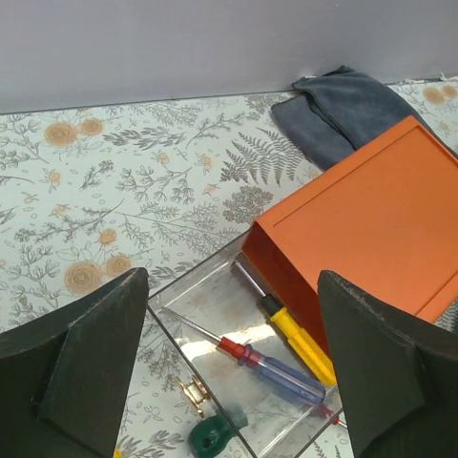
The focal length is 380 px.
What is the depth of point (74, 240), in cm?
43.6
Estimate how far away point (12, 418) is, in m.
0.061
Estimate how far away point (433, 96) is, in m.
0.649
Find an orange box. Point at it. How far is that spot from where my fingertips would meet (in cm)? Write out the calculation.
Where the fingertips would meet: at (232, 277), depth ≈ 14.9 cm
Orange box: at (397, 218), depth ≈ 35.1 cm
Ahead = object depth - fingertip depth = 35.1 - 14.9 = 20.2 cm
Right of the fingertips ≈ 15.3 cm
Down from the fingertips ≈ -3.1 cm
Distance = √(ahead² + right² + down²) = √(20.2² + 15.3² + (-3.1)²) = 25.5 cm
